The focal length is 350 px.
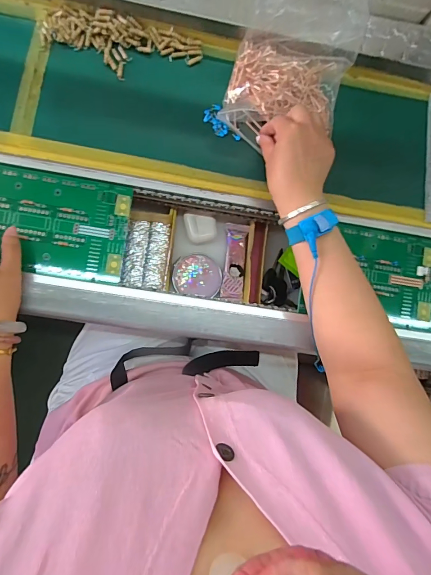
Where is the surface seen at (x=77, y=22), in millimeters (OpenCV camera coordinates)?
(-167, -317, 422)

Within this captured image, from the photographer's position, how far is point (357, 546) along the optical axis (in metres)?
0.20

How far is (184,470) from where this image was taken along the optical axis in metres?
0.24

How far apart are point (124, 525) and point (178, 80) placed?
1.537 feet

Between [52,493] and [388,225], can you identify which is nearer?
[52,493]

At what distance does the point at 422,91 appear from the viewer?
499 millimetres

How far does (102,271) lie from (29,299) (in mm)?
88

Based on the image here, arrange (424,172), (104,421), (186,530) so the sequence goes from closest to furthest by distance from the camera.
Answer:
(186,530)
(104,421)
(424,172)

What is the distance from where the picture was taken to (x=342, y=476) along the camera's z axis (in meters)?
0.24

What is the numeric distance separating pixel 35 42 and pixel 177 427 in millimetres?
469

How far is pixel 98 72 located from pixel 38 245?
0.731 ft

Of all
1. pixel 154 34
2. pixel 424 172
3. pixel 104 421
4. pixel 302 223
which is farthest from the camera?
pixel 424 172

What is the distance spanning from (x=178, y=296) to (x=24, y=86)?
310 mm

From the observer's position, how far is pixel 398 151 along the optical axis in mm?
501

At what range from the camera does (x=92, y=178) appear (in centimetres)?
42.4

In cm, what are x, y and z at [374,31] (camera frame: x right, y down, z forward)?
(23.4, -37.7, 54.7)

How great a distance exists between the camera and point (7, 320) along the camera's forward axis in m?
0.37

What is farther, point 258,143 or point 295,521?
point 258,143

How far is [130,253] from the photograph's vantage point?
1.704ft

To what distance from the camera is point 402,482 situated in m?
0.26

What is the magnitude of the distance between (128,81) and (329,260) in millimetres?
324

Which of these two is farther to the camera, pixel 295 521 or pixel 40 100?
pixel 40 100

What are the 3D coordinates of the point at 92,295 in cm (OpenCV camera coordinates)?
(-14.5, 1.0, 40.6)
